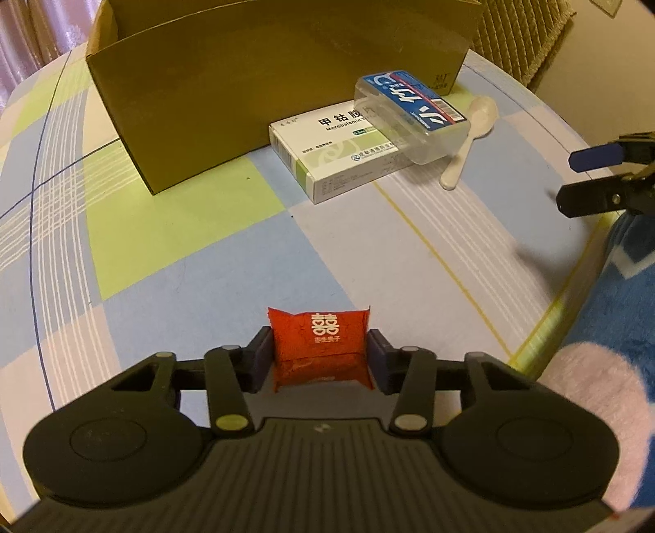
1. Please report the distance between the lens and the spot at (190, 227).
19.6 centimetres
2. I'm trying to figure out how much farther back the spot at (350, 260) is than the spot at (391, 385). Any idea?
10.0 centimetres
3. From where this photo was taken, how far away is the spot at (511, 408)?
5.7 centimetres
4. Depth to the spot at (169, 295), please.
17.5 centimetres
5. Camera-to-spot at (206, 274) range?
18.3 centimetres
